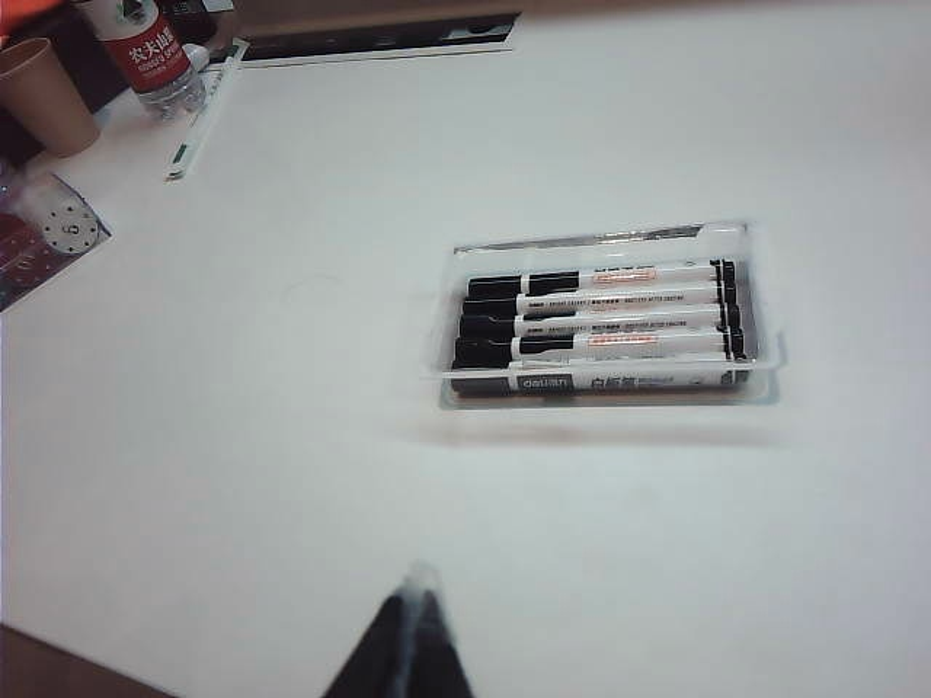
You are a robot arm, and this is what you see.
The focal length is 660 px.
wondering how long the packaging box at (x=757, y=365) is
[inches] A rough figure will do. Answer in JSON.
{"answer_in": 7}

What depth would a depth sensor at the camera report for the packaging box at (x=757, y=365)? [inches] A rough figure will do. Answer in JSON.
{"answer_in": 12}

